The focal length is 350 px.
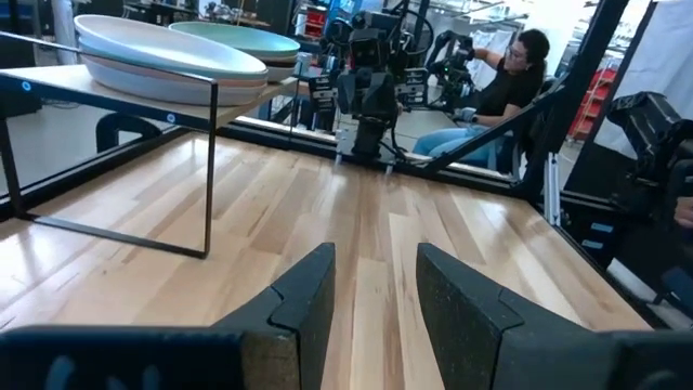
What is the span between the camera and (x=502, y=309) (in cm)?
6.6

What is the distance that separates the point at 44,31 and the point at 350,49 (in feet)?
11.595

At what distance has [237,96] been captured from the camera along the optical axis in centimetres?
35.8

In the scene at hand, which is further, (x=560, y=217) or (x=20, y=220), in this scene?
(x=560, y=217)

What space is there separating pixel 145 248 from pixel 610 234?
89.8 centimetres

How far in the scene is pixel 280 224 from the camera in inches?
18.21

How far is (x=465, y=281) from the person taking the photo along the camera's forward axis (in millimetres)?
78

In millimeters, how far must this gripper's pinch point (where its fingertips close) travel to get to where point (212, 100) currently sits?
253

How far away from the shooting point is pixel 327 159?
743mm

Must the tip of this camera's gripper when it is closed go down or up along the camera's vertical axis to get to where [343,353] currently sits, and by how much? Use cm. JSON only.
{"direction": "down", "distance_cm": 11.1}

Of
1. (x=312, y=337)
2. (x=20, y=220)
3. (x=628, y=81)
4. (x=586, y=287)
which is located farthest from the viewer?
(x=628, y=81)

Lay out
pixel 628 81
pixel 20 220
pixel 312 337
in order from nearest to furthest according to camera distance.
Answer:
pixel 312 337
pixel 20 220
pixel 628 81

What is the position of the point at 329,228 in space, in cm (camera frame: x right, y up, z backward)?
(-2.6, -4.1, -48.2)

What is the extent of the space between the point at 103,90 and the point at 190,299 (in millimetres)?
206

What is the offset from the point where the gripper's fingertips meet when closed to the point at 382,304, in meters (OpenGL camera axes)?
(0.025, -0.091, -0.250)

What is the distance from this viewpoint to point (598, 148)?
2.794 m

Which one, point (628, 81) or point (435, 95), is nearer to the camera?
point (435, 95)

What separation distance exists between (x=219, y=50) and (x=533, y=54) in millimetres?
2238

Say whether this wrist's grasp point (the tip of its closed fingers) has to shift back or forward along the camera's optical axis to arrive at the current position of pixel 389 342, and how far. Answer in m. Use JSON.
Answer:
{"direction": "forward", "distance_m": 0.204}

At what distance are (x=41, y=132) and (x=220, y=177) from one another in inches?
116.18

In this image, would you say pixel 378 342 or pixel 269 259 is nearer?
pixel 378 342

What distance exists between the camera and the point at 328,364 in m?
0.281

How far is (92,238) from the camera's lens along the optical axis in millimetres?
360

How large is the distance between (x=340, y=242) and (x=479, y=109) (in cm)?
218.3

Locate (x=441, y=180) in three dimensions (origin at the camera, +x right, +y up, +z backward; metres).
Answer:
(0.200, 0.038, -0.761)

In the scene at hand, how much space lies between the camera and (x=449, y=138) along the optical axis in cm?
240.4

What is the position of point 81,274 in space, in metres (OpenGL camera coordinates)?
(-0.241, -0.069, -0.313)
